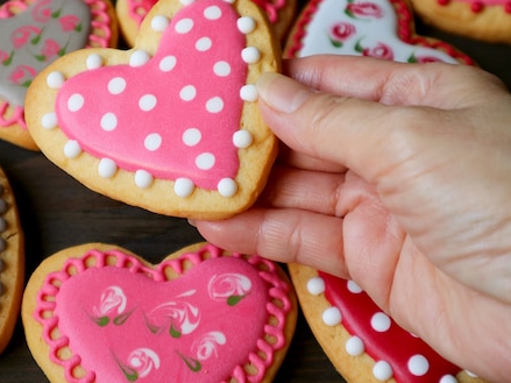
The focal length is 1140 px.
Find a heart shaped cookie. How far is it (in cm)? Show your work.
Position in the image: (167, 107)
Edges: (50, 158), (276, 58)
Apparent span = √((276 - 50)² + (158 - 58)²) = 247 px
Physical span ≈ 7.0 cm
Distance from the camera = focal length · physical span / apparent span = 1140 · 7.0 / 247 = 32.3 cm
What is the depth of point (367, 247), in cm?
32.6
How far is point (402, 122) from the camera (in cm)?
29.1
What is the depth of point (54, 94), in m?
0.33
